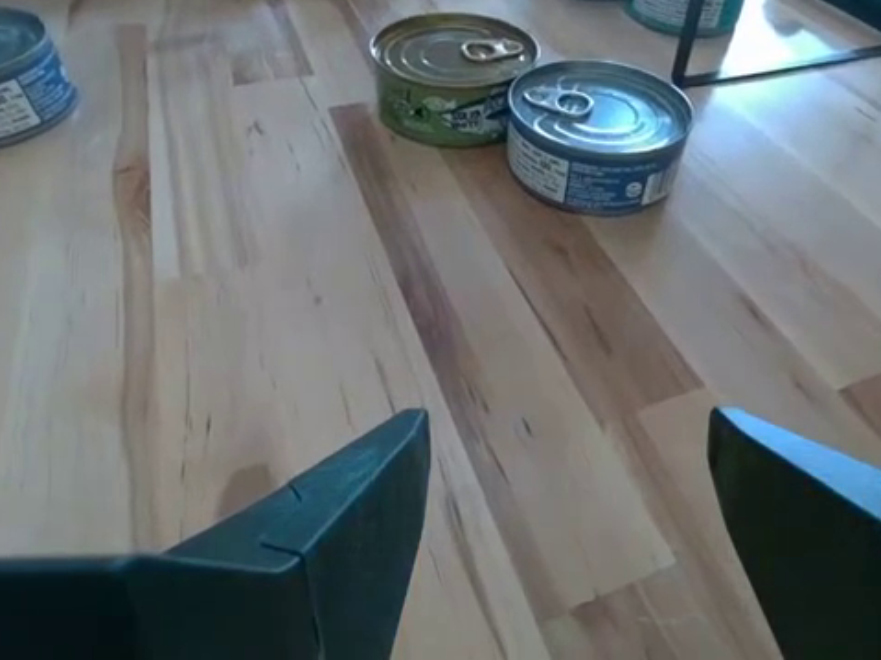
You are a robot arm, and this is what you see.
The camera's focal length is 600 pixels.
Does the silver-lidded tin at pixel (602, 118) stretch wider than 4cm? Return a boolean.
True
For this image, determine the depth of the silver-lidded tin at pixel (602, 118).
10.7in
